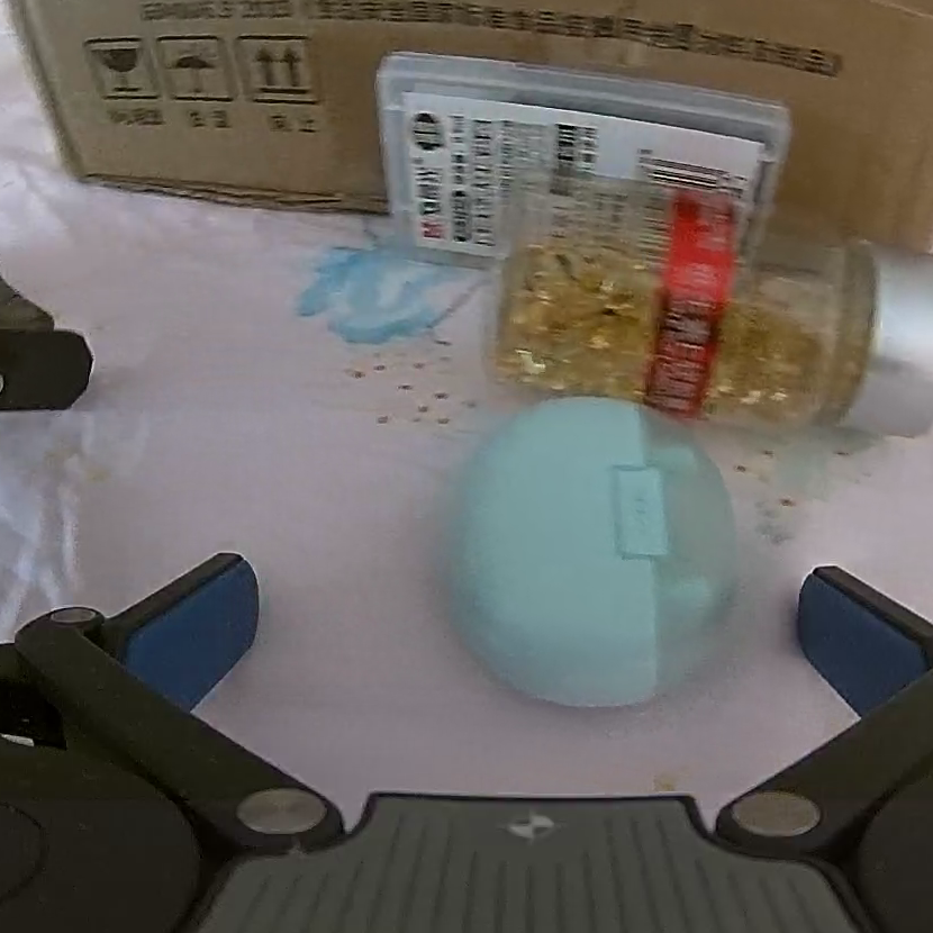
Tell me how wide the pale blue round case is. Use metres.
Something like 0.048 m.
